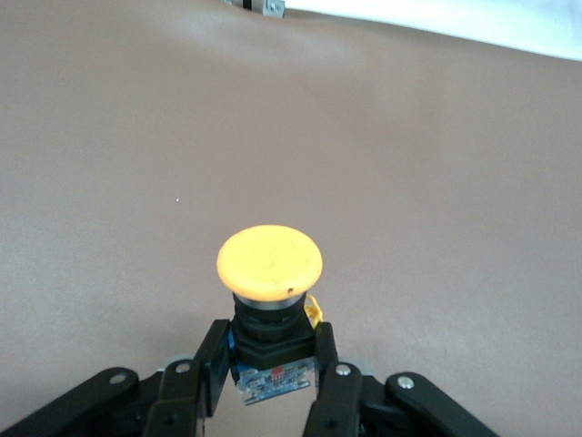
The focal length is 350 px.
Tell me how far into the scene the surface at x=272, y=388 sits, measured from the camera. Measure in millimetres. Leave out the unit. -> 155
Can you measure the surface at x=277, y=153 to the surface at x=266, y=298? Measure in millimetres. Leave out the unit. -> 257
Is the surface at x=493, y=140 less than 170 millimeters from the camera? -> no
